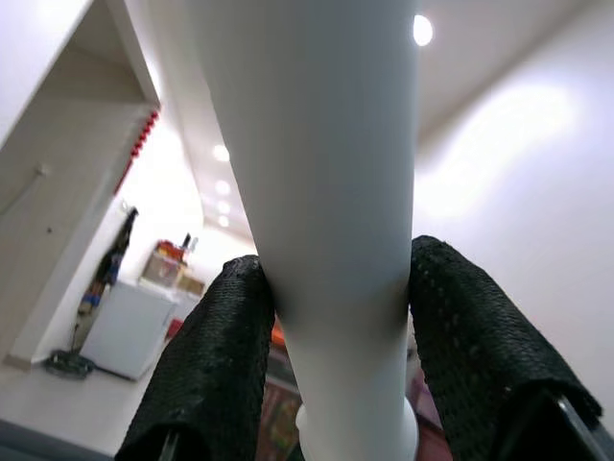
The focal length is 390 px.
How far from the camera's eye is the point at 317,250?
73mm

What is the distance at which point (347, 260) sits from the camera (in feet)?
0.243

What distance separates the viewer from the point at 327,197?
2.60 inches

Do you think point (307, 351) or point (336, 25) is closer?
point (336, 25)

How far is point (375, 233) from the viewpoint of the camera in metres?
0.072

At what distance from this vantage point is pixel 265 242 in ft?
0.256

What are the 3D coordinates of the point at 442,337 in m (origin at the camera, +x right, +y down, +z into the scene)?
(0.024, 0.019, 0.069)

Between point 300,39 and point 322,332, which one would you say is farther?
point 322,332

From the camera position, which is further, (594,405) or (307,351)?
(307,351)

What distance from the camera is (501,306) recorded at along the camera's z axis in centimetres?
6.5

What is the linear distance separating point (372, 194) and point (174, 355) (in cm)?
4.2

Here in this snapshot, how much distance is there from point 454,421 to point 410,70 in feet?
0.192

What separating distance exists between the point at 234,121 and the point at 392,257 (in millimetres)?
40

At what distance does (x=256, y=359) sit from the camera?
6.9cm

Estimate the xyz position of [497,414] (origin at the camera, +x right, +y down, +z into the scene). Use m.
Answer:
(0.027, 0.027, 0.057)

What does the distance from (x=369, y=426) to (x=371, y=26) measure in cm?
9.7

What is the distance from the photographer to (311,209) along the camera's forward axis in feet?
0.223

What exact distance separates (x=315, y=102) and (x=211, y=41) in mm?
18

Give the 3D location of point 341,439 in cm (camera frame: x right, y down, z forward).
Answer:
(0.8, 5.8, 10.8)

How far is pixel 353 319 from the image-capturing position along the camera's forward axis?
8.4 cm

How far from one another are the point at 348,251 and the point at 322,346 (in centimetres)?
2.9
